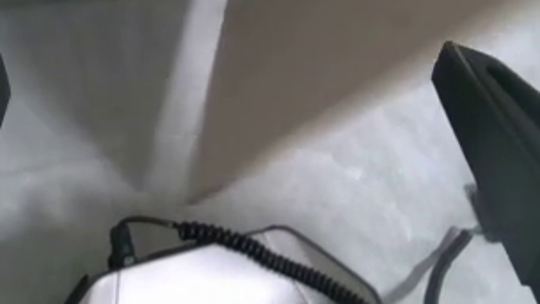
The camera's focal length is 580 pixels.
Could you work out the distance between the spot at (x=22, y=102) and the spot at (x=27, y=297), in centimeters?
Roughly 28.0 centimeters.
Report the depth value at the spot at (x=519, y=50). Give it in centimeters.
Roughly 130.2 centimeters.
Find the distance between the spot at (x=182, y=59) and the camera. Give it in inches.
Roughly 37.7 inches.
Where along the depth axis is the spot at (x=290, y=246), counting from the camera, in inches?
Roughly 27.4 inches.
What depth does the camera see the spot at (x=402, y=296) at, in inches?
Roughly 40.4 inches.
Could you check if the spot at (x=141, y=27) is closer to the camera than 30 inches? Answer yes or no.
No.
